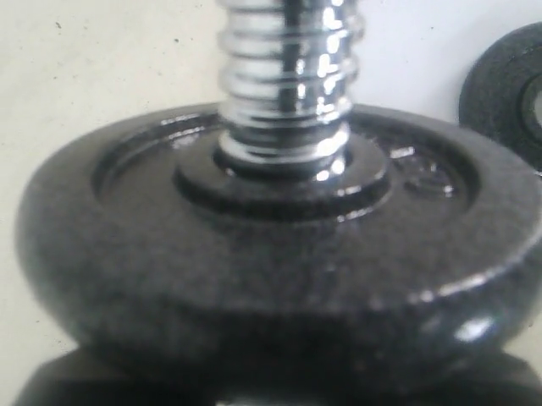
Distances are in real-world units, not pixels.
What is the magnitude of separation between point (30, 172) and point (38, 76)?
6.2 centimetres

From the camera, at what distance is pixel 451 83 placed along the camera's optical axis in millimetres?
234

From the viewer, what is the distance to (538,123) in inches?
8.54

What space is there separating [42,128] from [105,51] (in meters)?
0.062

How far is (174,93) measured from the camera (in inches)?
10.19

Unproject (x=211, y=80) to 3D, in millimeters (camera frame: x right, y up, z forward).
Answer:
(-36, 64, 257)

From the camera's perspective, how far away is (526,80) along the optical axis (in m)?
0.220

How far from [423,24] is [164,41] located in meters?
0.156

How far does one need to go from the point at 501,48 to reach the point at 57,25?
267 mm

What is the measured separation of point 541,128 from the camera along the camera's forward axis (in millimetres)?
216

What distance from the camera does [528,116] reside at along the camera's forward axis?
21.8cm

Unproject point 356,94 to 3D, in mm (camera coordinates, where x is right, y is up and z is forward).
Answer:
(50, 52, 240)

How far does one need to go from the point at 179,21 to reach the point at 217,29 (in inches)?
0.97

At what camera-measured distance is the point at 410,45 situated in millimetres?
239

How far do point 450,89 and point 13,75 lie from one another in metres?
0.268

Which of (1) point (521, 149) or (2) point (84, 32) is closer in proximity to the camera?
(1) point (521, 149)

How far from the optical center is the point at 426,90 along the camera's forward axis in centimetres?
23.5

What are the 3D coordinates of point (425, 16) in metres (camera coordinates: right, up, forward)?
(0.089, 0.096, 0.240)

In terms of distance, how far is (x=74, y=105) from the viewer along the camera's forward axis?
0.262 m
